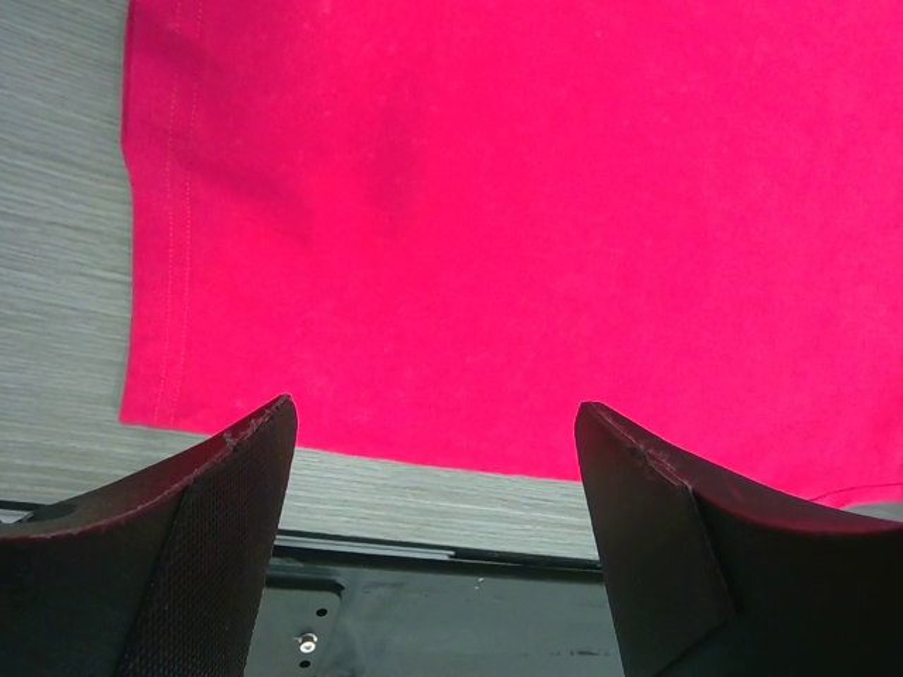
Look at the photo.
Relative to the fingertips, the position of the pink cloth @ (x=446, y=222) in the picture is higher.
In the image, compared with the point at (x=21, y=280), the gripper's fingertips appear lower.
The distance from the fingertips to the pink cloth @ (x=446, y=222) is 5in.
